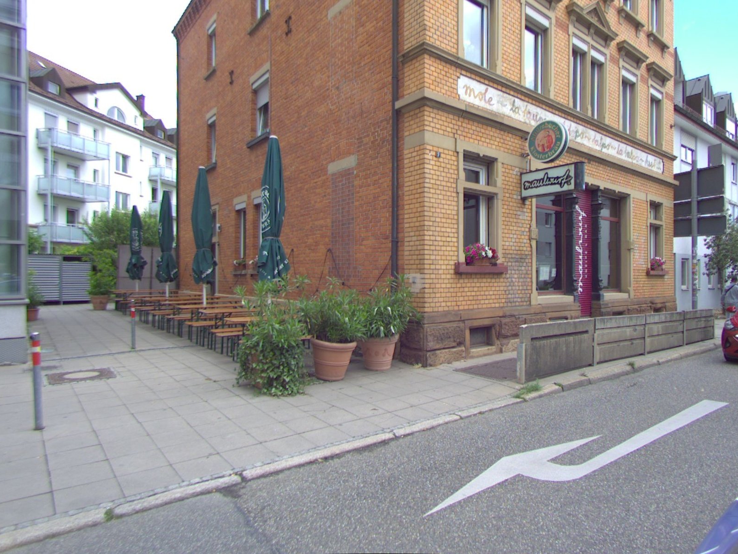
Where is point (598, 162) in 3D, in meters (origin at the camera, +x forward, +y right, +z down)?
(11.25, 5.75, -2.76)

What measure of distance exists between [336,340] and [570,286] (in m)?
6.63

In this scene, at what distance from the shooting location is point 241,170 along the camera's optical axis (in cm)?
1402

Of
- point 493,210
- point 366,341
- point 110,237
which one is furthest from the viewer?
point 110,237

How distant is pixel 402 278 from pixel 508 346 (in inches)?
109

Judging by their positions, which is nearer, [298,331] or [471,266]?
[298,331]

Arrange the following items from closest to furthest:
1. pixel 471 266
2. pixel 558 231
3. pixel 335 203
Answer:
pixel 471 266
pixel 335 203
pixel 558 231

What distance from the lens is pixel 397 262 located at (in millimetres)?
8125

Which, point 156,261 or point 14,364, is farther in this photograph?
point 156,261

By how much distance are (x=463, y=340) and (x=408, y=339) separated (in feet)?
3.33

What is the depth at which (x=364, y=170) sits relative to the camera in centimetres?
901

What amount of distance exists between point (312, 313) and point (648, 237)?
10991 millimetres

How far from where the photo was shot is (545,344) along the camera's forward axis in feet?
22.0

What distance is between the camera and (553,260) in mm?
10616

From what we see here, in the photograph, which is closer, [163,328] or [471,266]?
[471,266]

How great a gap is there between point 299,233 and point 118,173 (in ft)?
112

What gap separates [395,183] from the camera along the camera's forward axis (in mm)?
8100

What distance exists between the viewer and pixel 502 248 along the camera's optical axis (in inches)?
348

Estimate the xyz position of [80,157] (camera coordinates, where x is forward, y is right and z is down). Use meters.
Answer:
(35.37, -21.83, -8.74)

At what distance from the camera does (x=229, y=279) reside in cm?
1486

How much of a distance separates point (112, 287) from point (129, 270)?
94.3 inches

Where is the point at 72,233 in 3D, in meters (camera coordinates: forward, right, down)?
(32.95, -20.86, -2.97)

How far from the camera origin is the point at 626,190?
40.1ft
